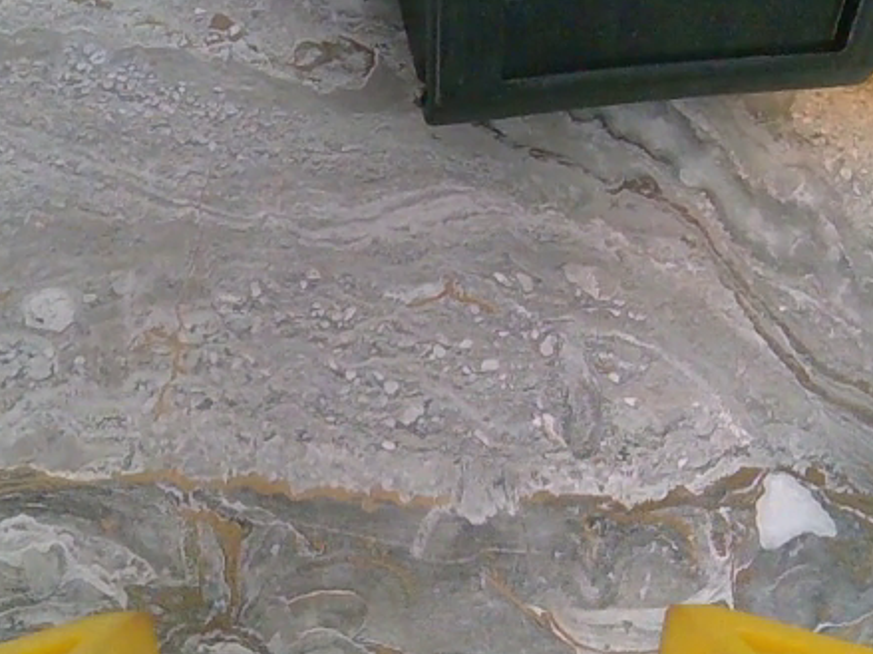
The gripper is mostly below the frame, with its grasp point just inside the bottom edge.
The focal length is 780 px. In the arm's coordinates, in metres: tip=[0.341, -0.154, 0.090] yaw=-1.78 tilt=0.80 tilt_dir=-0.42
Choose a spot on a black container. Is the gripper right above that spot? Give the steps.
Black container: pixel (545, 44)
Where the gripper would land: (331, 640)
Offset right in the picture ≈ 0.038 m
Offset up in the picture ≈ 0.121 m
Picture right, in the arm's axes = (cos(yaw), sin(yaw)) = (cos(-1.78), sin(-1.78)) = (-0.208, -0.978)
Picture up, in the arm's axes = (-sin(yaw), cos(yaw)) = (0.978, -0.208)
Move = offset right * picture right + offset up * picture up = 0.038 * (-0.208, -0.978) + 0.121 * (0.978, -0.208) = (0.110, -0.062) m
Target = tip + move = (0.341, -0.154) + (0.110, -0.062) = (0.451, -0.216) m
Length of the move = sqrt(0.110^2 + (-0.062)^2) = 0.126 m
Lined up (within 0.02 m)? 0.126 >= 0.02, so no
